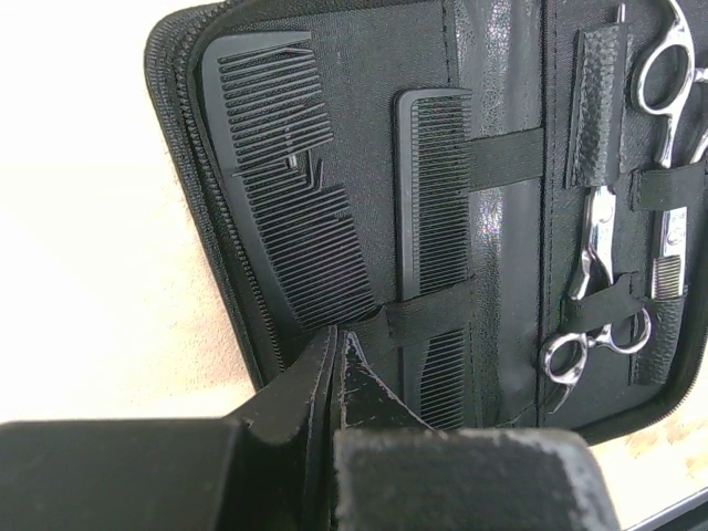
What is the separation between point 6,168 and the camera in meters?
0.111

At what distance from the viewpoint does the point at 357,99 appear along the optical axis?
0.425ft

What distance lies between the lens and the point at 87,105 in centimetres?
11.2

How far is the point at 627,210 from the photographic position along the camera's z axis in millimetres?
180

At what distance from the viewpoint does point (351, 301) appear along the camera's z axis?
5.88 inches

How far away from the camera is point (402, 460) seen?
0.104 ft

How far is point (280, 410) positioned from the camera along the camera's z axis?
0.081 m

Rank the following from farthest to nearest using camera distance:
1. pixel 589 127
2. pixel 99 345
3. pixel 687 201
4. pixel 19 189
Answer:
1. pixel 687 201
2. pixel 589 127
3. pixel 99 345
4. pixel 19 189

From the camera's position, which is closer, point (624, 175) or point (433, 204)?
point (433, 204)

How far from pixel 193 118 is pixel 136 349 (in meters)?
0.076

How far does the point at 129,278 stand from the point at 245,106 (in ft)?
0.205

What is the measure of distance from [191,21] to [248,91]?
21 millimetres

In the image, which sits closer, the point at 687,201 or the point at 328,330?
the point at 328,330

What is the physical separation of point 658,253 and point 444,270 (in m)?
0.106

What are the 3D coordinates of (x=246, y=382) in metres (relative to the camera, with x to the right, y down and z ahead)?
(-0.042, 0.041, 0.157)

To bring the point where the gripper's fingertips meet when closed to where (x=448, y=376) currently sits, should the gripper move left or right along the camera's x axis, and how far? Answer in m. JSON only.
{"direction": "right", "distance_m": 0.044}

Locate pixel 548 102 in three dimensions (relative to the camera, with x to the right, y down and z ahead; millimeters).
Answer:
(67, -60, 153)

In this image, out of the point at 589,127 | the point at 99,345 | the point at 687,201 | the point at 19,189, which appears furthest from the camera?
the point at 687,201

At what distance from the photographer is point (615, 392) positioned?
0.222 meters

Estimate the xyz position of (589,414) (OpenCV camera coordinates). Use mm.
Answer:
(119, 76, 223)

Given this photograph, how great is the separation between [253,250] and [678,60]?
0.553ft

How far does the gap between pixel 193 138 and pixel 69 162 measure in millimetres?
34

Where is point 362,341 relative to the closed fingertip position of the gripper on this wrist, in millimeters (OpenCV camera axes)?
(9, 1, 6)

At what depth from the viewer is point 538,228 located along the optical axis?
172 mm

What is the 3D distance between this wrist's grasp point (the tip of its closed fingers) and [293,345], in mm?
15

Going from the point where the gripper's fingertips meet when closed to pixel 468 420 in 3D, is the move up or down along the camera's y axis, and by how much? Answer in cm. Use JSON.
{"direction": "down", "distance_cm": 4.3}
